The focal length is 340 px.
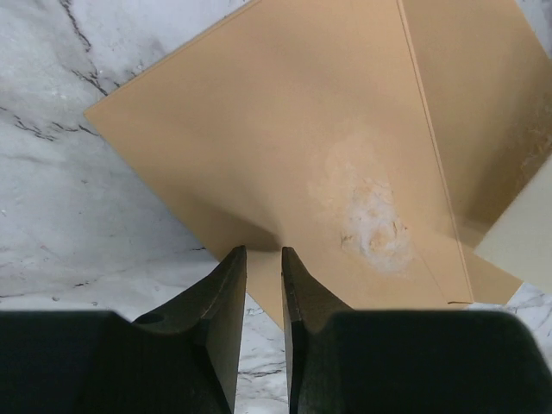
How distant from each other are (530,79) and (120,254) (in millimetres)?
193

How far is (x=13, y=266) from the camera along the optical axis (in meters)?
0.13

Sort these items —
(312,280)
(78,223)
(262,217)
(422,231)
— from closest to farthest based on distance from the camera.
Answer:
(312,280)
(78,223)
(262,217)
(422,231)

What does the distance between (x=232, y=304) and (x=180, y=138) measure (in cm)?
6.0

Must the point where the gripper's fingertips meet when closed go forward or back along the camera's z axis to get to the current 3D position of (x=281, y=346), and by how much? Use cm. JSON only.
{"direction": "forward", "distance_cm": 4.6}

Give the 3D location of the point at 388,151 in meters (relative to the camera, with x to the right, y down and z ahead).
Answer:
(0.047, -0.026, 0.146)

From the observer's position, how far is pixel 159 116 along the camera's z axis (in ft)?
0.37

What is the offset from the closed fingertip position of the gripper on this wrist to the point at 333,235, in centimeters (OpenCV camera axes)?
(3.3, -0.7, 1.2)

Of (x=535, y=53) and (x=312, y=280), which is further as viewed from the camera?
(x=535, y=53)

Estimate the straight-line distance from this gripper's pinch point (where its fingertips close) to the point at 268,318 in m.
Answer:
0.05

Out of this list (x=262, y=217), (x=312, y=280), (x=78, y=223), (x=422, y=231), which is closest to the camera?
(x=312, y=280)

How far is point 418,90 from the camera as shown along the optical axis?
0.14 metres

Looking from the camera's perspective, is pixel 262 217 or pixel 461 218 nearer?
pixel 262 217

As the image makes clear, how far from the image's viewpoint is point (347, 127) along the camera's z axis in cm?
13.5

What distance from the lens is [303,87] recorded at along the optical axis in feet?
0.40

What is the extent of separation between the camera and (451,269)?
199 millimetres

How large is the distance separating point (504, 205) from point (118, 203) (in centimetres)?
18.9

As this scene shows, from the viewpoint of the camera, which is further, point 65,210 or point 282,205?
point 282,205

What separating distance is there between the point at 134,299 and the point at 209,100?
3.69 inches

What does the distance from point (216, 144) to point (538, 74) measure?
14.5 centimetres

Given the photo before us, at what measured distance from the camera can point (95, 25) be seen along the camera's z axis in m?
0.10

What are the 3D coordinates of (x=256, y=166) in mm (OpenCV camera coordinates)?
(-9, -17, 133)

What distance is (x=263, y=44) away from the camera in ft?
0.37

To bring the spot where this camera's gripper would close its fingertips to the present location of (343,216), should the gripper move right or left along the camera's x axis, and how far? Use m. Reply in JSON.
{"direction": "right", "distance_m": 0.037}

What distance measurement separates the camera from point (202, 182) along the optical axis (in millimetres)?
130

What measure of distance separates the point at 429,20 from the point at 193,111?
0.09 meters

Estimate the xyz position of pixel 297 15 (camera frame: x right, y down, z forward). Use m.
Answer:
(0.006, -0.064, 0.110)
